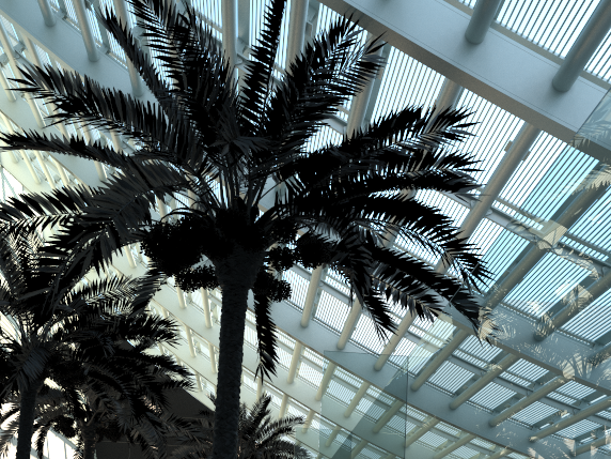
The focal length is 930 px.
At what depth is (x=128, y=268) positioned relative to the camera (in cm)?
2765

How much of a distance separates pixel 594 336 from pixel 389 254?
6.65 m

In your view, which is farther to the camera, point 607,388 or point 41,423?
point 41,423

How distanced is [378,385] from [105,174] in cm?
1719

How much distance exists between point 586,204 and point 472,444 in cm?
136

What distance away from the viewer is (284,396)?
2866 centimetres

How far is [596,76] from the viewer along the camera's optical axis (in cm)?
967

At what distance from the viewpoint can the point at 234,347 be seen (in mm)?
8920

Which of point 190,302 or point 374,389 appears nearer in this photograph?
point 374,389

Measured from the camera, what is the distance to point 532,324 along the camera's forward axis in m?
3.12

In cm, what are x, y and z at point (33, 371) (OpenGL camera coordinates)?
(-378, -194, -1274)

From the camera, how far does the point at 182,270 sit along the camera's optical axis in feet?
29.9

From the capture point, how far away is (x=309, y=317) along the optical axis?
2030 cm

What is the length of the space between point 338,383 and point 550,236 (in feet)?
8.61

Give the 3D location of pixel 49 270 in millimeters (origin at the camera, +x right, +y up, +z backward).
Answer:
(-2193, -345, -8018)

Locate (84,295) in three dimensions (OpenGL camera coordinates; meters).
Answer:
(-3.52, -1.04, -14.86)

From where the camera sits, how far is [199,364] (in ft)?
108

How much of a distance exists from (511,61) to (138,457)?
31674 mm

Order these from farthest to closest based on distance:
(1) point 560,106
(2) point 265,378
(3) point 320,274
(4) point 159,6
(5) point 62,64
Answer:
(2) point 265,378 → (3) point 320,274 → (5) point 62,64 → (1) point 560,106 → (4) point 159,6

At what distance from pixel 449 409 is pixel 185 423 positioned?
16.9 metres

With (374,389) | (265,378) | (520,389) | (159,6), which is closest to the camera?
(520,389)

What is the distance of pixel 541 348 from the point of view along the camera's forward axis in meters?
2.99

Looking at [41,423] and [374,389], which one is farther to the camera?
[41,423]
